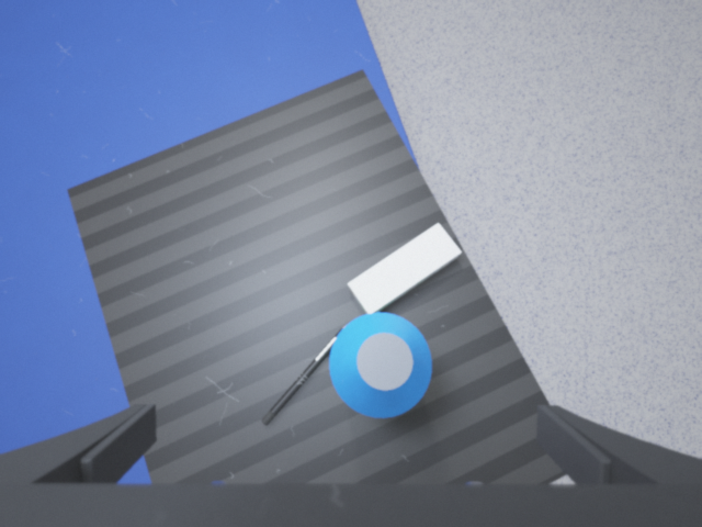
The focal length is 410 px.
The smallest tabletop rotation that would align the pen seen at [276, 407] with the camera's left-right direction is 49°.
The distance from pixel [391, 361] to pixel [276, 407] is 21.4 centimetres.
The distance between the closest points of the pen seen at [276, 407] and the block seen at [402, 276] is 1.6 centimetres.
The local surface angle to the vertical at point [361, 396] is 29°.
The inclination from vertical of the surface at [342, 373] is 29°.
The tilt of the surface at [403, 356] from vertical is 90°.
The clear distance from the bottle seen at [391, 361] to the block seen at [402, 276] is 1.4 centimetres.
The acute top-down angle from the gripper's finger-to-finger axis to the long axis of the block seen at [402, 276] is 34°.
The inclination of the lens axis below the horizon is 75°.
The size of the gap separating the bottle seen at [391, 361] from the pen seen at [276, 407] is 0.8 centimetres.
